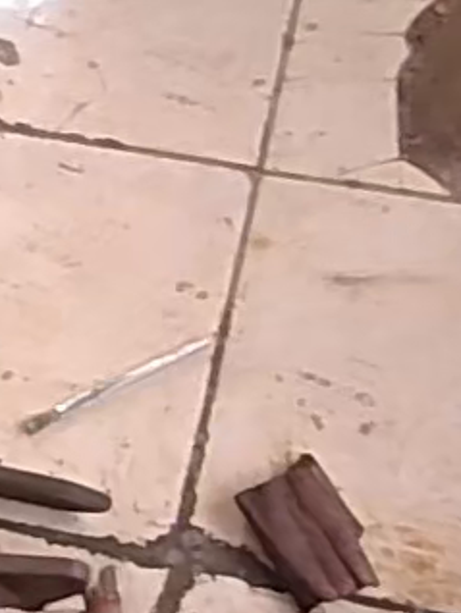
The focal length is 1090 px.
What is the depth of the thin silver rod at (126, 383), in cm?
88.4
